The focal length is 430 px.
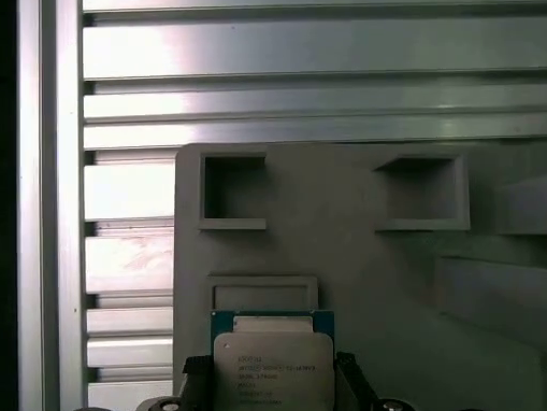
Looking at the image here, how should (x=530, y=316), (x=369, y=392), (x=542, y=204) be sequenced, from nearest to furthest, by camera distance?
(x=369, y=392)
(x=530, y=316)
(x=542, y=204)

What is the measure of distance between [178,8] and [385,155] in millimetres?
144

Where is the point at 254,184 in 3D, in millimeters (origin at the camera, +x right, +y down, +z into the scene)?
(-11, -11, 233)

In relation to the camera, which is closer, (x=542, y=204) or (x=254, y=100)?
(x=542, y=204)

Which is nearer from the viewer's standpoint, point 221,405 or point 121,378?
point 221,405

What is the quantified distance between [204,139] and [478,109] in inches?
6.23

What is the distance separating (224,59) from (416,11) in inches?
4.56

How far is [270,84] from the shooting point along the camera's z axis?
0.799 feet

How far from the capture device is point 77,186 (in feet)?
0.757

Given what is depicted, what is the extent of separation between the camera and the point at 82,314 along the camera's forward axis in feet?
0.745

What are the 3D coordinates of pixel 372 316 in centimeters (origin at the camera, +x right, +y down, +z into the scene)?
(5.3, 6.0, 23.3)

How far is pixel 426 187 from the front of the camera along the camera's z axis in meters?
0.231

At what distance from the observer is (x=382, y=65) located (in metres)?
0.248

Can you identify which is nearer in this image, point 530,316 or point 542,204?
point 530,316

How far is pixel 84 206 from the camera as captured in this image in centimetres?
23.1

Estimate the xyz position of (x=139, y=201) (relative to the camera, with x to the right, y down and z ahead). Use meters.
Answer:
(-0.075, -0.002, 0.233)

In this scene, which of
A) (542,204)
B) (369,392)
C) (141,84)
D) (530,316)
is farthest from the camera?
(141,84)

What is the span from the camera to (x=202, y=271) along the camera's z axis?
22.7cm

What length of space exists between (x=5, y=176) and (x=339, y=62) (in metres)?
1.058

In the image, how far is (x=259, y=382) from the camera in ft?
0.486

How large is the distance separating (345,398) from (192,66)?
0.187 meters

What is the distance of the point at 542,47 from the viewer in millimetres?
257

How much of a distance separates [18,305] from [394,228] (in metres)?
0.202
